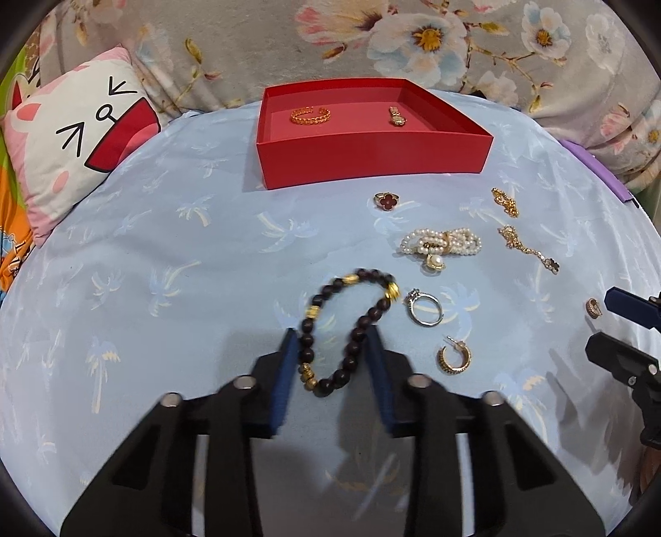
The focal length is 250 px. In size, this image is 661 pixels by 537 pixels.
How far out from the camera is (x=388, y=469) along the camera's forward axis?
8.3 centimetres

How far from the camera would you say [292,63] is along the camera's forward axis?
0.390 m

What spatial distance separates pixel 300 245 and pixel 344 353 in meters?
0.082

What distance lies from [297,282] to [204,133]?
1.135 ft

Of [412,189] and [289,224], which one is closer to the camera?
[289,224]

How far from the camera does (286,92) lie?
33.4 centimetres

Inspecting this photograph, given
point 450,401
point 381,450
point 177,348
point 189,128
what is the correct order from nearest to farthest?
point 450,401 < point 381,450 < point 177,348 < point 189,128

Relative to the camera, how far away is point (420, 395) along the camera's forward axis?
6.8 centimetres

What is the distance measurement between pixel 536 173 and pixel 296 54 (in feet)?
1.571

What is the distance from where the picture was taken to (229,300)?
0.144 meters

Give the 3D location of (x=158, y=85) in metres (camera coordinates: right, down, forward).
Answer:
(-0.396, -0.419, 0.364)

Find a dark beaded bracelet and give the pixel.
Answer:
(347, 331)

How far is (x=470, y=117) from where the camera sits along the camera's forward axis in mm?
339

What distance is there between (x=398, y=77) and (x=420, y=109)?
7.38 inches

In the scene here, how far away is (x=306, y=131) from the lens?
29.9 centimetres

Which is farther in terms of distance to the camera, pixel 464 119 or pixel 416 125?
pixel 416 125

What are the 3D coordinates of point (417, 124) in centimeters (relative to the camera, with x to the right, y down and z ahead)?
(12.6, -21.0, 31.2)

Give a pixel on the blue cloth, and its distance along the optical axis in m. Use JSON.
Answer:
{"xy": [165, 269], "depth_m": 0.163}

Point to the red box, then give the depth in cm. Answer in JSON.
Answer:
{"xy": [372, 157], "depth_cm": 21.2}

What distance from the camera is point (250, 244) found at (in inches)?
6.90
